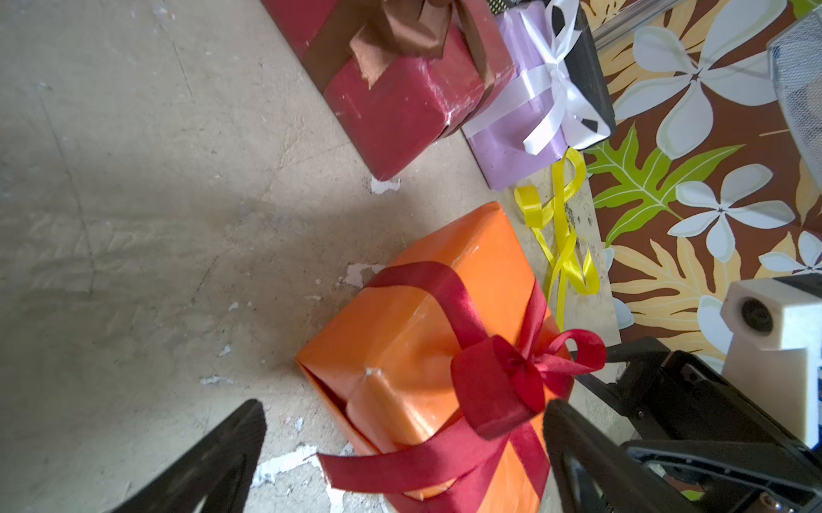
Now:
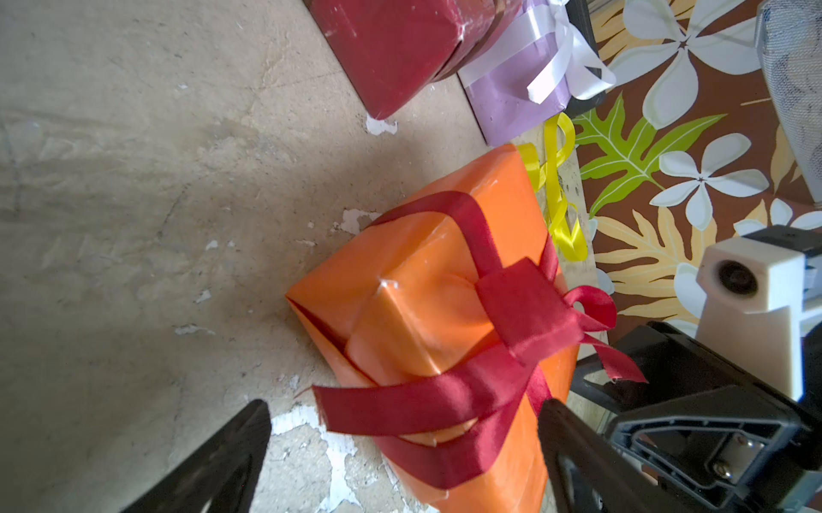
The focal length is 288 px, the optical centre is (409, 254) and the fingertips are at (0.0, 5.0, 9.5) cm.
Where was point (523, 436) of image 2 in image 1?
[506, 484]
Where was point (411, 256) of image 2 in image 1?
[393, 342]
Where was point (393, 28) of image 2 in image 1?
[391, 113]
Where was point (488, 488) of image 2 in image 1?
out of view
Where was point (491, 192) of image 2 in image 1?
[472, 259]
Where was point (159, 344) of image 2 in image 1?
[189, 393]
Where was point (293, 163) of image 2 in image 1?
[304, 228]
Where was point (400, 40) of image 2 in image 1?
[397, 122]
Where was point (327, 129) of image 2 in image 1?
[335, 195]
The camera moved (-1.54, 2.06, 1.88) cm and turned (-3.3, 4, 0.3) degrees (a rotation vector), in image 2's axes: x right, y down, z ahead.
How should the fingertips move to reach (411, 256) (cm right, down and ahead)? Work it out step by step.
Same point in image 1: (393, 342)
Lens distortion: small, but non-square pixels can throw off triangulation
Depth by eye ≈ 9.8 cm
Right of the camera = (x − centre x) × depth ÷ focal length = (411 − 409) × 9.8 ÷ 288 = 0.1 cm
Down from the camera = (y − centre y) × depth ÷ focal length = (256 − 254) × 9.8 ÷ 288 = 0.1 cm
Offset = (right, down, depth) − fingertips = (0.1, 0.1, 9.8) − (0.0, 5.0, 9.5) = (0.1, -4.9, 0.3) cm
Would the fingertips close on that exact spot? no
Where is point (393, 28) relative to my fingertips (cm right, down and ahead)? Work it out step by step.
Same point in image 1: (391, 113)
Lens distortion: small
With the camera's turn undone = (391, 113) rotated by (3.3, -4, -0.3) degrees = (369, 91)
Shift in y = 91 − 28 = 63 px
Pixels from centre = 91 − 254 = -163 px
Depth = (focal length × move down − pixels from centre × move ahead) ÷ shift = (288 × 2.06 − (-163) × 1.88) ÷ 63 = (593.28 − (-306.44)) ÷ 63 = 899.72 ÷ 63 = 14.3 cm
Right of the camera ≈ -0.8 cm
Down from the camera ≈ -10.5 cm
Offset = (right, down, depth) − fingertips = (-0.8, -10.5, 14.3) − (0.0, 5.0, 9.5) = (-0.8, -15.5, 4.8) cm
Would the fingertips close on that exact spot? no
